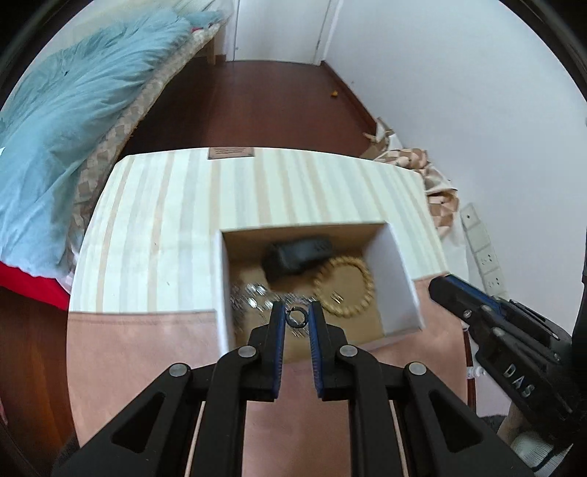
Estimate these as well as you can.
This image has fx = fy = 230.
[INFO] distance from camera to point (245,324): 22.3 centimetres
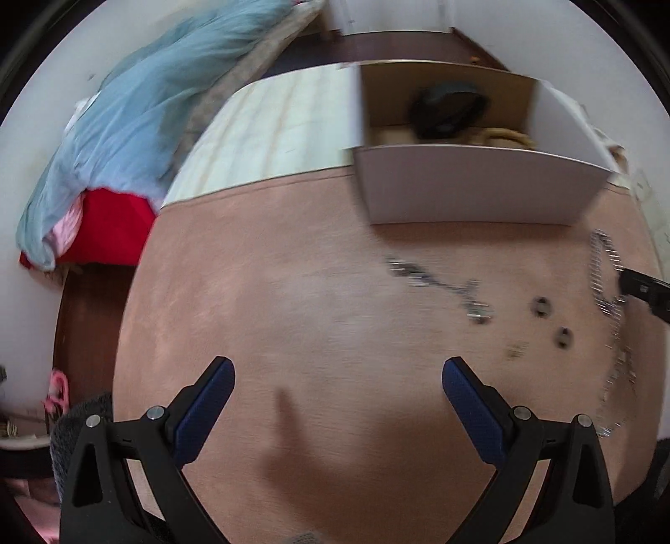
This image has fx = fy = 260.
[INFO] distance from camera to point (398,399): 13.6 centimetres
